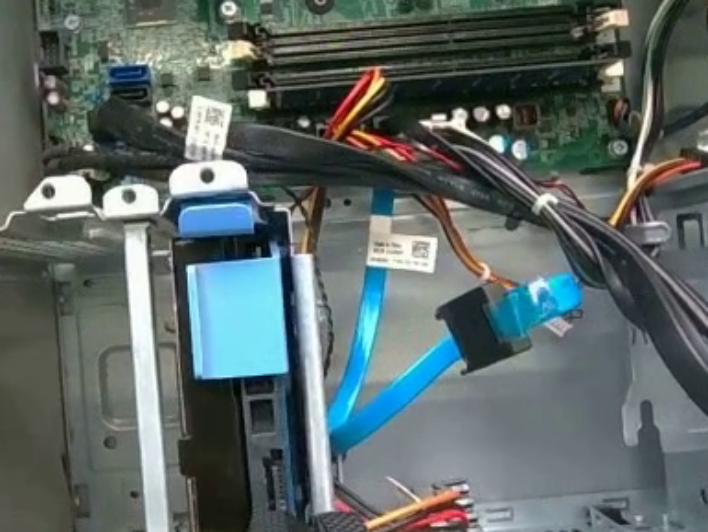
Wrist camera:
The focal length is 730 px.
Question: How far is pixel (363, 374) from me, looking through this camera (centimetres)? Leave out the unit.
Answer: 25.1

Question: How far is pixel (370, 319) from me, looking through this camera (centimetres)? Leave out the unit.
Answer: 26.6

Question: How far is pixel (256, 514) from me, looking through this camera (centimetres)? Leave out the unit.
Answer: 16.5

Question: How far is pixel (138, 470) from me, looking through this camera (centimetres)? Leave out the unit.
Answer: 30.6

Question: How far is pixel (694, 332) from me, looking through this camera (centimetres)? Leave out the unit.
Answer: 21.7

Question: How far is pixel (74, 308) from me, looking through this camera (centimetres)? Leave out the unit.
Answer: 30.5

